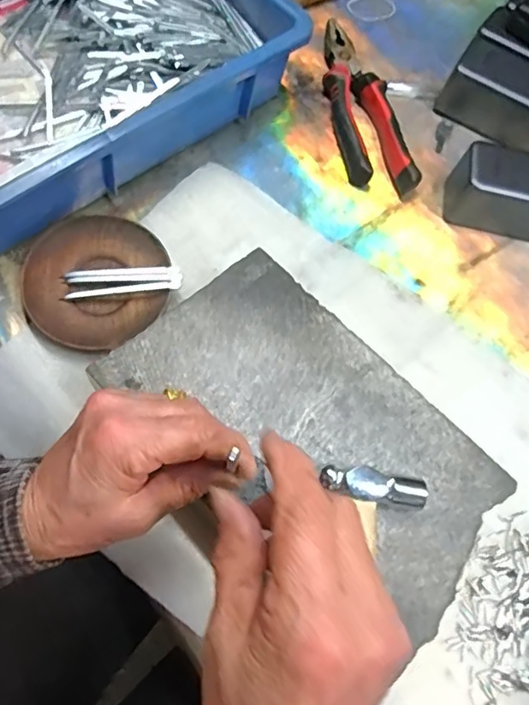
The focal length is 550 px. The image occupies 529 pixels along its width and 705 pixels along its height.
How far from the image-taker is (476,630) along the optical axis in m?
0.38

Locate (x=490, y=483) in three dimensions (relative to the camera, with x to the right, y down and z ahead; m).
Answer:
(0.136, 0.080, 0.356)

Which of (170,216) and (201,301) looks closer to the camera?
(201,301)

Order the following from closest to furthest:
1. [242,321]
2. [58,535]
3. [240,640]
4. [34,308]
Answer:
[240,640]
[58,535]
[242,321]
[34,308]

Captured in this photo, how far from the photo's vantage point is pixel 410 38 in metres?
0.60

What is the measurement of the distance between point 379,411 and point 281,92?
33.8 cm

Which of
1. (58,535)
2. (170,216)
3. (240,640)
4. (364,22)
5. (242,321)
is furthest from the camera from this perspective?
(364,22)

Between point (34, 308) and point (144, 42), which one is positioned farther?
point (144, 42)

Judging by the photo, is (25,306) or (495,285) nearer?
(25,306)

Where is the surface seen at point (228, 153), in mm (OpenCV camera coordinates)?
(-34, -183, 502)

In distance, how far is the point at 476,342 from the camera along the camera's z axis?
1.524 feet

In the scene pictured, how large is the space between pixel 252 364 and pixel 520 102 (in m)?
0.36

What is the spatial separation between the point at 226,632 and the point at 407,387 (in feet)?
0.72

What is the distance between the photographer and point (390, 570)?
0.33m

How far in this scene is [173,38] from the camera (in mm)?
487

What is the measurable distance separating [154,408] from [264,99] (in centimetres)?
37.6

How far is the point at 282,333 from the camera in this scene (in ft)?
1.22

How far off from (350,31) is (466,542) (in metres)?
0.51

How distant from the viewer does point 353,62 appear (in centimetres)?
54.9

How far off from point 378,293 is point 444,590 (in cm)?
22.9

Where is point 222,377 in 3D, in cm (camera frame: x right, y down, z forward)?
(-2.8, 1.6, 35.7)

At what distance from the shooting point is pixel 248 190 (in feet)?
1.59

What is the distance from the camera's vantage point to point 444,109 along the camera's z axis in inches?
21.99
